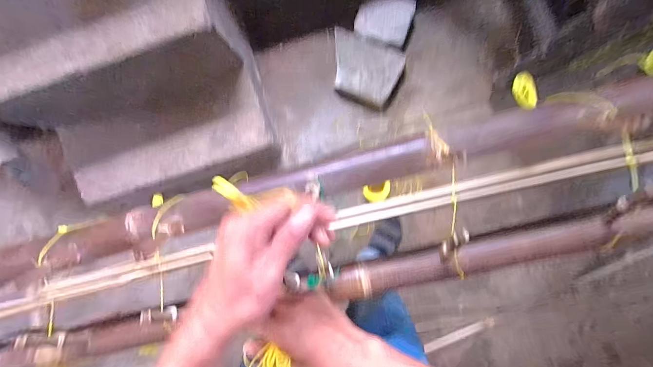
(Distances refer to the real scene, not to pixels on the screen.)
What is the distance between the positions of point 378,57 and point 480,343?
45.04 inches

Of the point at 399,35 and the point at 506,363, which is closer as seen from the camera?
the point at 399,35

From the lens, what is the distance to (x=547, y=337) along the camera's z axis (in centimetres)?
119.8

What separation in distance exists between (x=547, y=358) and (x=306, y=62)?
4.875ft

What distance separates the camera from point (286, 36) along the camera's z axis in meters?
1.219

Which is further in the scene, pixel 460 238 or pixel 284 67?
pixel 284 67

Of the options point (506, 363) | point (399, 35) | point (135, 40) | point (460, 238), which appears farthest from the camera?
point (506, 363)

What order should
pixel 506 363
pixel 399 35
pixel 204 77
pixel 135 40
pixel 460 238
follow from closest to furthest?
pixel 460 238 < pixel 135 40 < pixel 204 77 < pixel 399 35 < pixel 506 363

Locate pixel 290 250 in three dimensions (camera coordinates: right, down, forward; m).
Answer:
(-0.027, 0.050, 0.232)

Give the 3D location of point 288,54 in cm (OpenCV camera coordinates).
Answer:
(-15.0, -51.2, 123.1)

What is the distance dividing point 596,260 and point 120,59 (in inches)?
67.08

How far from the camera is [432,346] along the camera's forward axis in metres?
1.172

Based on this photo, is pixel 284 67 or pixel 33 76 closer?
pixel 33 76

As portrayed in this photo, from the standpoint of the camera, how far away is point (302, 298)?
32.2cm

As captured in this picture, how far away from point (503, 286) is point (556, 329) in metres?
0.218

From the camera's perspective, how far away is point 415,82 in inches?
48.76

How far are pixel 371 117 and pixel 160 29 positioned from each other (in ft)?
2.425

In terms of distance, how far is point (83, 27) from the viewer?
84.5cm

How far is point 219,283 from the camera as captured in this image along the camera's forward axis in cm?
21.8

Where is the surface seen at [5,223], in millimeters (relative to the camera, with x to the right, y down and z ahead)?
(-1385, 173, 1336)

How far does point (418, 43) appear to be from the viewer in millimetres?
1205

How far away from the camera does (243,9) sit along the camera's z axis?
112.5cm

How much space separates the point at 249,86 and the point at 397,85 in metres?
0.559
